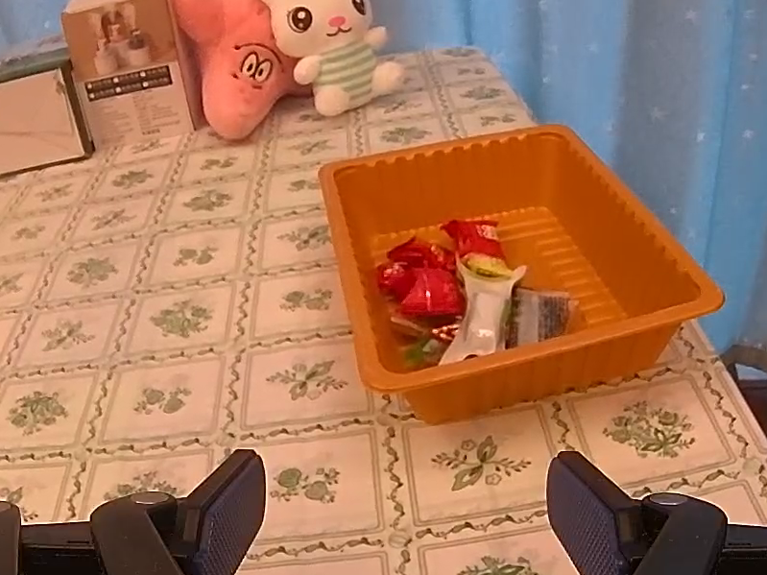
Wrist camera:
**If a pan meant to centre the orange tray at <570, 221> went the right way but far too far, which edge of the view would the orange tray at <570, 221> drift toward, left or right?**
Left

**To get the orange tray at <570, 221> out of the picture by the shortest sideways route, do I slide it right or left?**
Right

